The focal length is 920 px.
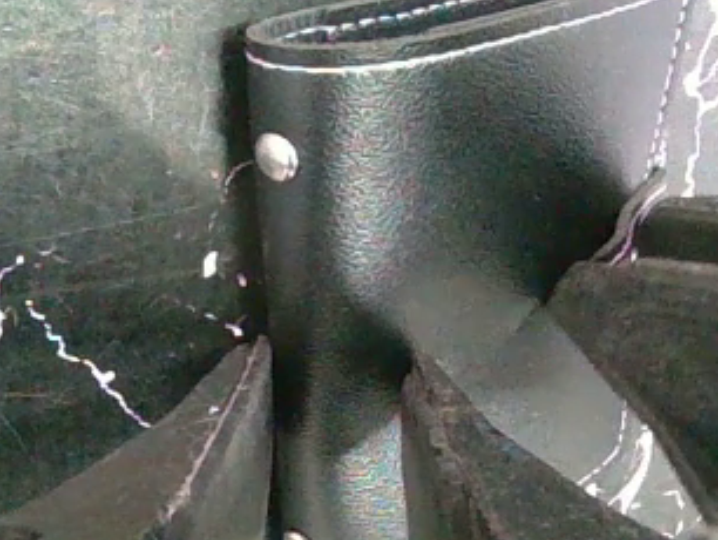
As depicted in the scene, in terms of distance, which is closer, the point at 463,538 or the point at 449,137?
the point at 463,538

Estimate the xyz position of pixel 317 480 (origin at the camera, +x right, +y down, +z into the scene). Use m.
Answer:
(-0.007, 0.034, 0.152)

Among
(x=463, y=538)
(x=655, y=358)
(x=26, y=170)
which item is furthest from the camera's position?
(x=655, y=358)

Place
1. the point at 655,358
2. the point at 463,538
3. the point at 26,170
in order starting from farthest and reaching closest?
the point at 655,358 → the point at 26,170 → the point at 463,538

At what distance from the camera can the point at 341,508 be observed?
154 millimetres

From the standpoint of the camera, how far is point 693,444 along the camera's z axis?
5.45 inches

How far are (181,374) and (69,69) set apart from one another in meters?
0.051

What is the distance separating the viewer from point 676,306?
131mm

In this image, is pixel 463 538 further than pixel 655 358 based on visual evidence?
No

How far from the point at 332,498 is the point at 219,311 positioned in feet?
0.124

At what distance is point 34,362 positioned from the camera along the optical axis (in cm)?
12.7

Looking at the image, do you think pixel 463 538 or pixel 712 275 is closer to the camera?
pixel 463 538

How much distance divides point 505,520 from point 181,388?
7.5 cm

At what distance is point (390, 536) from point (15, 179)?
0.089m

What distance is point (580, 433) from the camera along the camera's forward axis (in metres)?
0.193

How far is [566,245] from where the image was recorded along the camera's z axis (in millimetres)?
153

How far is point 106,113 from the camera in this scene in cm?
11.8

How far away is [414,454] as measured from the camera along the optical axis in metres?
0.118

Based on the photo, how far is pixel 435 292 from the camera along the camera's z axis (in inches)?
5.49

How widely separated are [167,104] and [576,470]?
12.5 centimetres

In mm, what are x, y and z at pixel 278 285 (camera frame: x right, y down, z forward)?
(-12, 2, 134)

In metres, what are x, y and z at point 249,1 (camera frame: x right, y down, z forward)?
(-0.015, -0.036, 0.123)

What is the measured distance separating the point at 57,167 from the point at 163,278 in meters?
0.024
